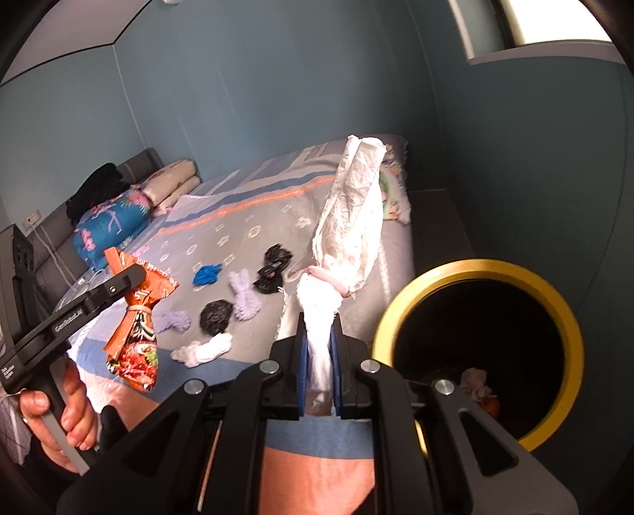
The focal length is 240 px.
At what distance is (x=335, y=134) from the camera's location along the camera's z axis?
61.66 inches

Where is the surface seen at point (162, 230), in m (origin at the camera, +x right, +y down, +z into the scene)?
(-0.799, -0.136, 1.059)

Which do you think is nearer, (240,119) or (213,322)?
(213,322)

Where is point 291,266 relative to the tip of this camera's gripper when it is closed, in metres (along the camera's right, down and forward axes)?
(-0.061, -0.015, 0.413)

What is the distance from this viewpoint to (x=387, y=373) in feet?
0.24

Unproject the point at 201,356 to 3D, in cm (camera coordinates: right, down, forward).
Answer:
(-21.0, 17.8, 37.5)

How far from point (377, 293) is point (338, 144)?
1325 mm

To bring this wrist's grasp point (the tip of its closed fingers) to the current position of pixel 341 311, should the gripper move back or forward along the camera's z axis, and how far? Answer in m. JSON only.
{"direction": "forward", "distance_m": 0.261}

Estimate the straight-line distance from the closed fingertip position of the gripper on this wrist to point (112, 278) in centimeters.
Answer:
17.6

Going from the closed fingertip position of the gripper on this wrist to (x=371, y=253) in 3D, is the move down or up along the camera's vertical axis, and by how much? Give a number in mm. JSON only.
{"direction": "up", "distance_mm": 39}

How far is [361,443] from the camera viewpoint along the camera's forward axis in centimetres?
22.5

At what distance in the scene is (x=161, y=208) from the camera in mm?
1604

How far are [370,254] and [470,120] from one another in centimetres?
99.0

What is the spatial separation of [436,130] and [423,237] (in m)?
0.78

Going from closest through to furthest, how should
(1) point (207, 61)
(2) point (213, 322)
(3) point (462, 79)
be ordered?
(2) point (213, 322)
(3) point (462, 79)
(1) point (207, 61)

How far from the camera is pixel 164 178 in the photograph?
1639mm

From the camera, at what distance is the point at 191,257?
754mm

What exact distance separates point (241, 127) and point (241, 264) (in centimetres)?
154.8

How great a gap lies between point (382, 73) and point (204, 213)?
4.469ft

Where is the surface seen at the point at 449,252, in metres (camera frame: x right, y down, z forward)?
(0.649, -0.023, 1.089)

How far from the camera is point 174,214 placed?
1.13m

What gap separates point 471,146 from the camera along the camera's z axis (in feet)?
2.64

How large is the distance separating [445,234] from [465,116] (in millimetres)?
647

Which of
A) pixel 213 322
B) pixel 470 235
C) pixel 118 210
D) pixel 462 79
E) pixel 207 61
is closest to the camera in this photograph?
pixel 213 322

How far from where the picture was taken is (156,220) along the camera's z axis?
1.56m

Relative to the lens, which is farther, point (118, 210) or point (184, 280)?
point (118, 210)

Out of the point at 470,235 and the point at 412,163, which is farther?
the point at 412,163
